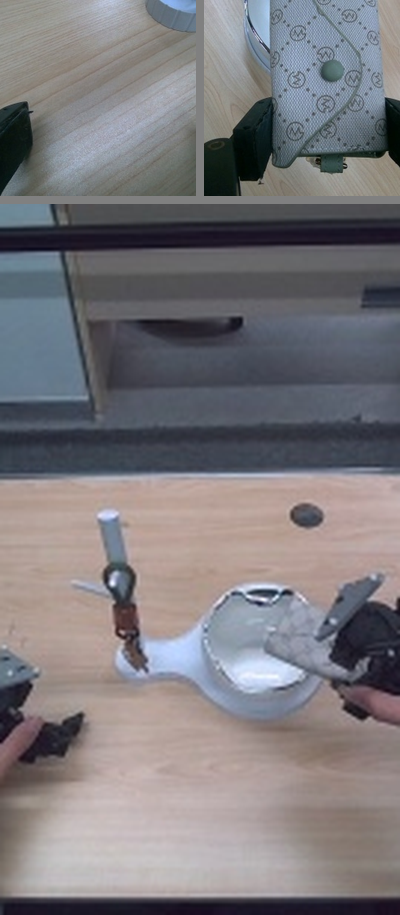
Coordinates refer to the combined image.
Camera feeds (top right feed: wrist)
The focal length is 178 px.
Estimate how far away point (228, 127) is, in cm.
21.5
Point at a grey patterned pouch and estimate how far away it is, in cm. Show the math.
Pixel: (325, 77)
Opposite edges: (272, 83), (382, 81)
Span in pixels = √((382 − 272)² + (83 − 81)²) = 110 px
Physical span ≈ 5.4 cm
Distance = focal length × physical span / span in pixels = 178 × 5.4 / 110 = 8.7 cm
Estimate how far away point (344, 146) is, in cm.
8.3
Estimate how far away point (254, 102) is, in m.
0.227
